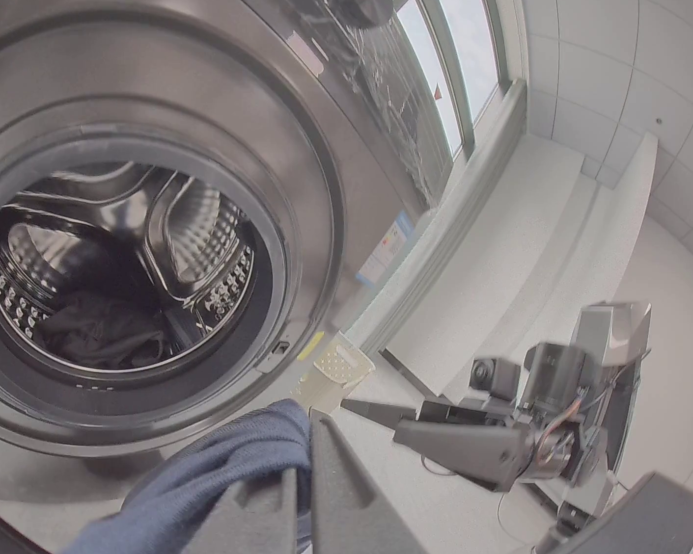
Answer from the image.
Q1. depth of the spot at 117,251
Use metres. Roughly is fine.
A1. 0.34 metres.

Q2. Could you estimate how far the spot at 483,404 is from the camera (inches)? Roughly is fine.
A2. 7 inches.

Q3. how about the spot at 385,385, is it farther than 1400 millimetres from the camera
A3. Yes.

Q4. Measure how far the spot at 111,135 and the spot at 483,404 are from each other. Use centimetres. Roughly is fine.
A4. 30 centimetres.

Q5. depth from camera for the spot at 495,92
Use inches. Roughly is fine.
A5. 73 inches.

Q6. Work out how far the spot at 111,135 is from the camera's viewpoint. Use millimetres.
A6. 94 millimetres.

